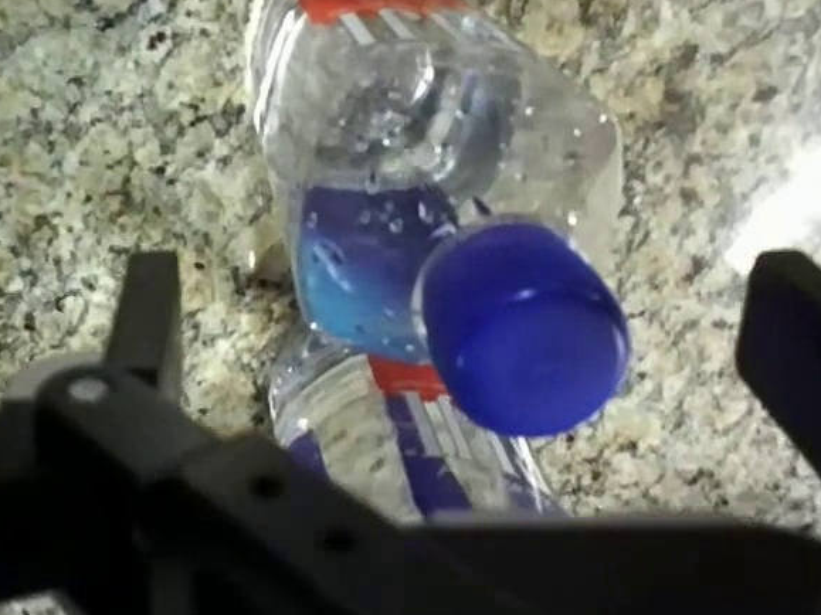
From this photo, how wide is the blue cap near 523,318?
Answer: 1.2 in
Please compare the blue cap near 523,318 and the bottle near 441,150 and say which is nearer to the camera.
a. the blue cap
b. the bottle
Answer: a
